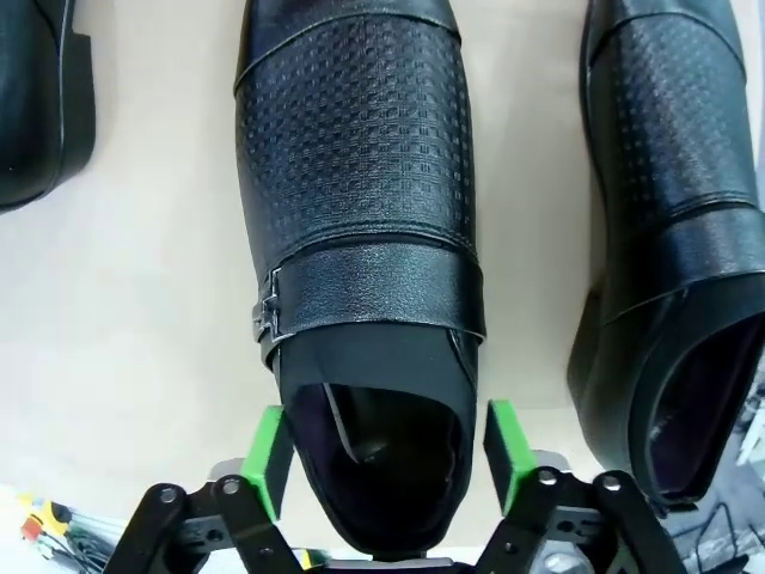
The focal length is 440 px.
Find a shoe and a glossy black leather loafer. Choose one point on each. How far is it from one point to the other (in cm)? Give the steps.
Shoe: pixel (354, 138), depth ≈ 12.3 cm
Glossy black leather loafer: pixel (46, 71), depth ≈ 12.6 cm
Difference in the image plane ≈ 14.2 cm
Depth difference = 12.6 - 12.3 = 0.3 cm
Straight-line distance = √(difference in the image plane² + depth difference²) = √(14.2² + 0.3²) = 14.2 cm
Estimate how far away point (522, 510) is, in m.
0.086
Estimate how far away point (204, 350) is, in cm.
23.2
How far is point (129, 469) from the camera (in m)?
0.289
